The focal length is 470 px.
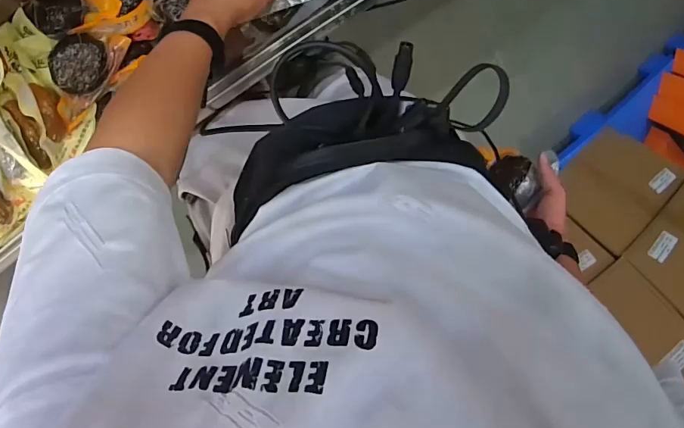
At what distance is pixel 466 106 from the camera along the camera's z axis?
1554 mm

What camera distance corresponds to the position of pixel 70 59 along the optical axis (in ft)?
1.57

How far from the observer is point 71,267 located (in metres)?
0.22

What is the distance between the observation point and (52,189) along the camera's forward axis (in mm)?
266

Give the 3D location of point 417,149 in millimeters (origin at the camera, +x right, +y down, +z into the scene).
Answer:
(59, -48, 352)

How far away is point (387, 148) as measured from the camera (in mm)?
341

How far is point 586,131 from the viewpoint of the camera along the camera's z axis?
1517 millimetres

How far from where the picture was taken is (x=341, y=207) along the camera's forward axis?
0.32 metres

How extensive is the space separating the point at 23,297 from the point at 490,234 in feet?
0.90

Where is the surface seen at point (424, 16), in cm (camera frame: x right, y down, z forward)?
(30.4, -65.1, 145.9)

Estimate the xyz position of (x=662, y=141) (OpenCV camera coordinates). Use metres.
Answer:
(1.199, -0.231, 1.393)

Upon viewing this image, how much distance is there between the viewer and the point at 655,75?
5.069 ft

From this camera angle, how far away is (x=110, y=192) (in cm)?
26.3
